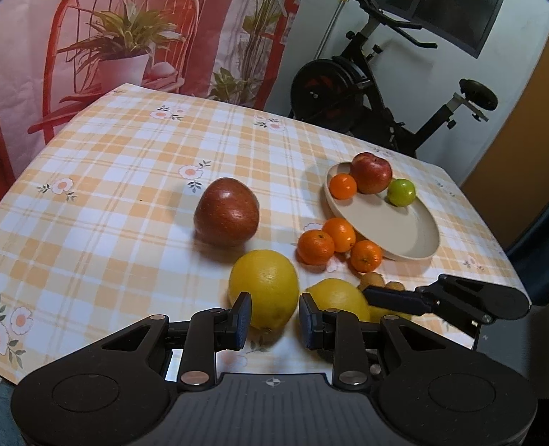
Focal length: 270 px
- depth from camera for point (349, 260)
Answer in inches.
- 11.5in, roughly.
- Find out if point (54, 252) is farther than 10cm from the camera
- Yep.
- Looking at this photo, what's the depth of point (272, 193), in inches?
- The depth is 13.3in.
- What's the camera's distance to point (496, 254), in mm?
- It's 428mm away.
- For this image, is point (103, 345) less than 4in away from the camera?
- Yep.
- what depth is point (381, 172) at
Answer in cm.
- Roughly 35.5cm from the viewpoint.
